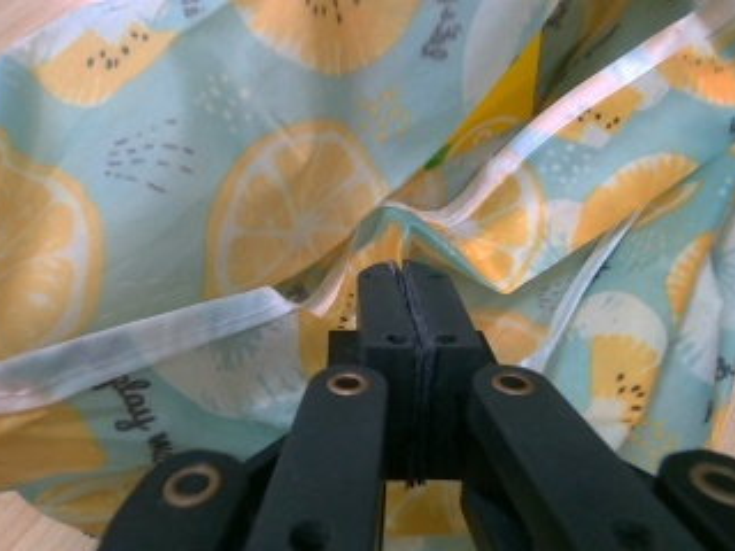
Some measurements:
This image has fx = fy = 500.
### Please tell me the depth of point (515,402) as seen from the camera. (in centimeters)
It's about 6.9 centimeters away.

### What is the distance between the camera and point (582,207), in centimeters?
Close to 15.2 centimeters.

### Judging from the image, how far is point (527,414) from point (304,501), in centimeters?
3.1 centimeters

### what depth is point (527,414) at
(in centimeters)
Around 6.6 centimeters.

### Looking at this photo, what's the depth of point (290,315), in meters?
0.106 meters or so.

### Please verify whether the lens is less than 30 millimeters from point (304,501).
no

